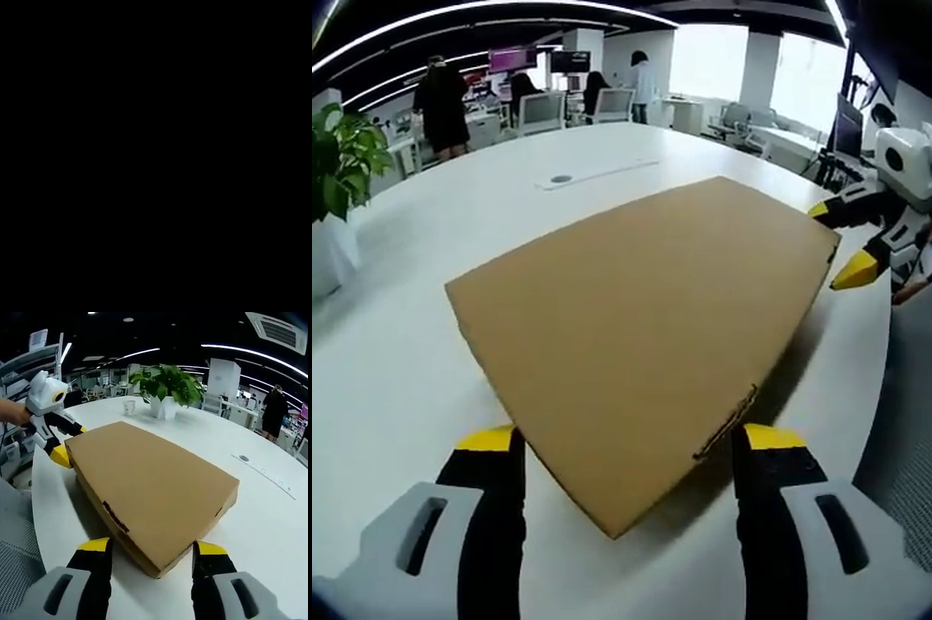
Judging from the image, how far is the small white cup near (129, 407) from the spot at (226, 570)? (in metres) 0.780 metres
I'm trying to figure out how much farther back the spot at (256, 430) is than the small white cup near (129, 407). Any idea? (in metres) 1.560 metres
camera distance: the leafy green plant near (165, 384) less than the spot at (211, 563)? no
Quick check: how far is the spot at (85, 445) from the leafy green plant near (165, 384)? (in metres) 0.492 metres
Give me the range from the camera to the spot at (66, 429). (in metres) 0.256 metres
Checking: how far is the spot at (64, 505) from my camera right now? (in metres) 0.216 metres
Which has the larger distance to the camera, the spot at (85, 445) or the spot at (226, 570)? the spot at (85, 445)
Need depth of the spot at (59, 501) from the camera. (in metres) 0.224 metres
